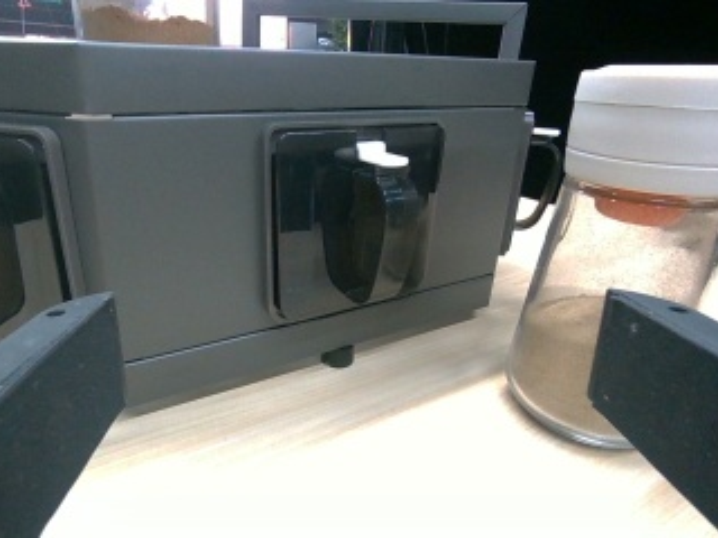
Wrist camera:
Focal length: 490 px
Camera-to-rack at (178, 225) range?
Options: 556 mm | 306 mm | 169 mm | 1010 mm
169 mm
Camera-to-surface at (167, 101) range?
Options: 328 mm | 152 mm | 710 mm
152 mm
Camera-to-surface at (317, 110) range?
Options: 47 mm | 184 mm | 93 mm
184 mm
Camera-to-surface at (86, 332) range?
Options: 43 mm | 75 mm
75 mm
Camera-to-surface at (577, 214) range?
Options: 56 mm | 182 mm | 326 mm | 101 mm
182 mm
